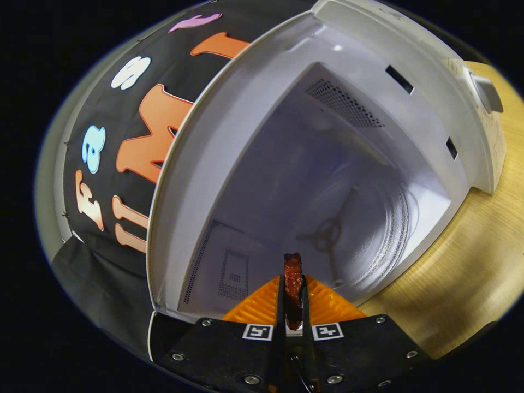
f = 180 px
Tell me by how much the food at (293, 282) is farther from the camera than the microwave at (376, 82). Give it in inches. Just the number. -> 2.2
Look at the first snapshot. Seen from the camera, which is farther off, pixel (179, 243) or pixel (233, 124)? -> pixel (179, 243)
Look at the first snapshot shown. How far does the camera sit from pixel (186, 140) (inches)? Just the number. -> 2.6
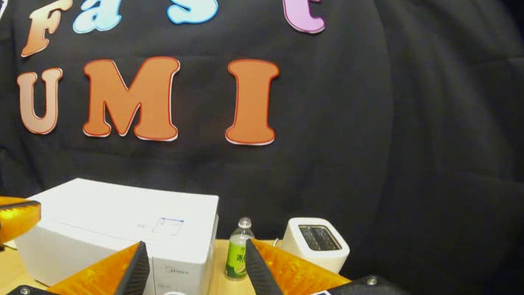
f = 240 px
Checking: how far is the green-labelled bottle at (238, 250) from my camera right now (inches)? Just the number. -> 19.6
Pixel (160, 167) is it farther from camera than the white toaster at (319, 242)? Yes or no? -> yes
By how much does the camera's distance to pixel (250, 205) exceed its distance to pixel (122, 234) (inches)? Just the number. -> 19.1
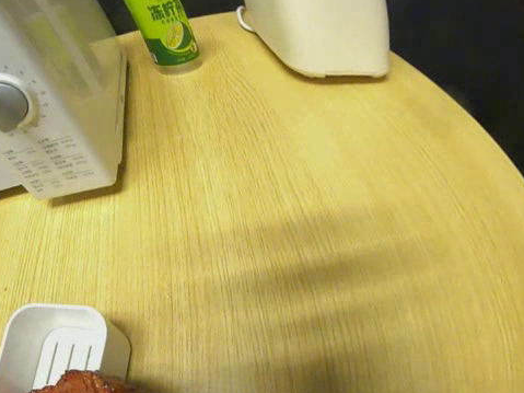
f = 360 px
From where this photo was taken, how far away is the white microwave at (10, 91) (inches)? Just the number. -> 6.8
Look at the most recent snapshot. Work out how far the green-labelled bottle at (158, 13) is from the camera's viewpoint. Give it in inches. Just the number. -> 13.4
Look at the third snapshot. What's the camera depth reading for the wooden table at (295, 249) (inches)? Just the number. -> 9.6
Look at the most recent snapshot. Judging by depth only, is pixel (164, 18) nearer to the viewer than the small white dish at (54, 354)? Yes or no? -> no
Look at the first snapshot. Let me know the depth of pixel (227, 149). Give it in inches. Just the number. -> 2.7
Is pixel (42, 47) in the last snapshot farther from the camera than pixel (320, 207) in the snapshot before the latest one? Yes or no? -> no
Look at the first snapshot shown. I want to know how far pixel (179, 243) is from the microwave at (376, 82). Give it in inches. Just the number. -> 5.7
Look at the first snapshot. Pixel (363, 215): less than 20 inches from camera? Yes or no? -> yes
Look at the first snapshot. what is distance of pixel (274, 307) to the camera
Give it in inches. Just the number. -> 3.4
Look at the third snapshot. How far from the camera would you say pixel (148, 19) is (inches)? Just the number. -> 13.6
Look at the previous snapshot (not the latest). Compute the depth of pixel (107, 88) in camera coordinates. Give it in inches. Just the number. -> 25.4
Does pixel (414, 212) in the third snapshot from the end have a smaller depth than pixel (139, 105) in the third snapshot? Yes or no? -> yes
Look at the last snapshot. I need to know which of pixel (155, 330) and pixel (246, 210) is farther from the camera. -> pixel (246, 210)
